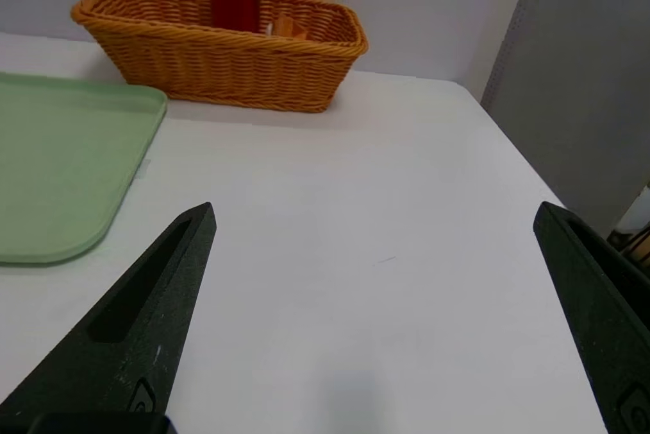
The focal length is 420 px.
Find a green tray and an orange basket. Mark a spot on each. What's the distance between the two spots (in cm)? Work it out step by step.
Green tray: pixel (36, 140), depth ≈ 36.2 cm
Orange basket: pixel (213, 65), depth ≈ 42.7 cm
Gap across the image ≈ 16.4 cm
Depth gap = 42.7 - 36.2 = 6.5 cm
Straight-line distance = √(gap across the image² + depth gap²) = √(16.4² + 6.5²) = 17.6 cm
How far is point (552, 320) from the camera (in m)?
0.291
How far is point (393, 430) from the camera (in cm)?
21.5
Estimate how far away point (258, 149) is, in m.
0.408
